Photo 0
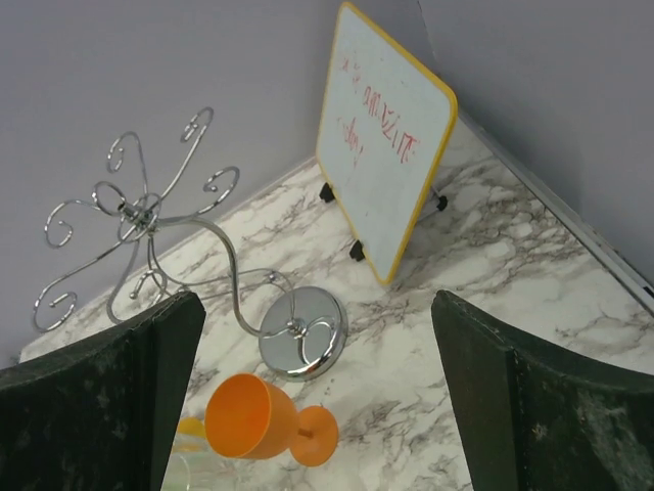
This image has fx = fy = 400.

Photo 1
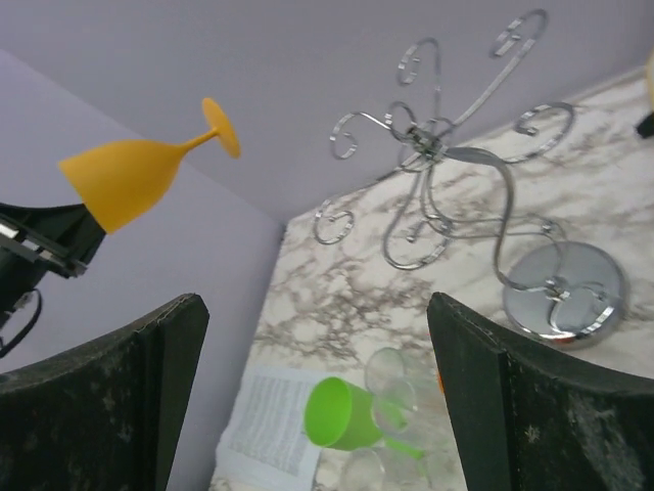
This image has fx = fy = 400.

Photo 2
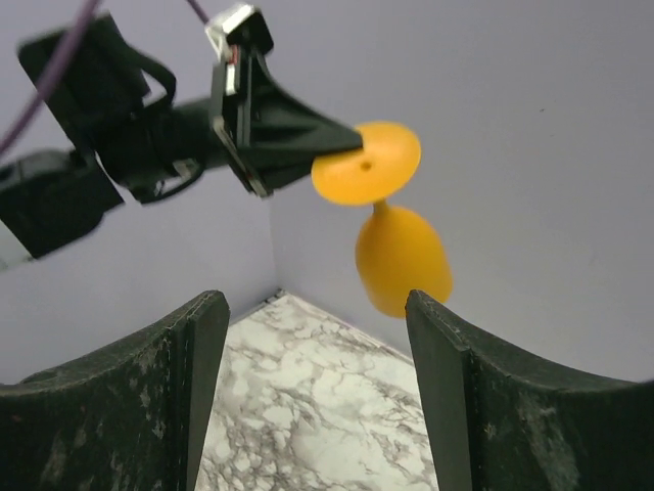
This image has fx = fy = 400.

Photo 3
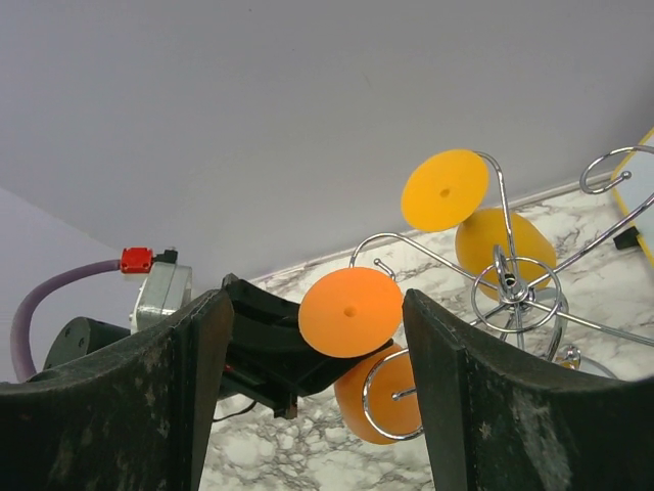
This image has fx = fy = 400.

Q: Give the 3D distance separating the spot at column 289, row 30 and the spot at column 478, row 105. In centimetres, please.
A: 27.2
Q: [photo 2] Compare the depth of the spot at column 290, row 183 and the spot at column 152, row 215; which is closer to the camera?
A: spot at column 290, row 183
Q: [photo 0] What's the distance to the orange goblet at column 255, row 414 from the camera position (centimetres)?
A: 45.0
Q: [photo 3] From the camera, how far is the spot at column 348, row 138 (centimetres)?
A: 60.0
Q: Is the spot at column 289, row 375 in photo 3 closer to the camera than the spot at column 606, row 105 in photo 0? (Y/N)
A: Y
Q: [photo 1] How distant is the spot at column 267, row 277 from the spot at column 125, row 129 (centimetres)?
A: 51.8
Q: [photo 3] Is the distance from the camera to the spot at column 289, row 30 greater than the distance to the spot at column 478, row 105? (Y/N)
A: N
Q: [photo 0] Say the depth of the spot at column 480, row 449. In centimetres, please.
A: 10.1
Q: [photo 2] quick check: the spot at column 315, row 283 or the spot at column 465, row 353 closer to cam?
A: spot at column 465, row 353
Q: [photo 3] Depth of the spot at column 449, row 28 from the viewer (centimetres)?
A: 46.3
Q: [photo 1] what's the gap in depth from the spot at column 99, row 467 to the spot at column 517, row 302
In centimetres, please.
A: 46.1
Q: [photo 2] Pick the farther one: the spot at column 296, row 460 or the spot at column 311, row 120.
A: spot at column 296, row 460
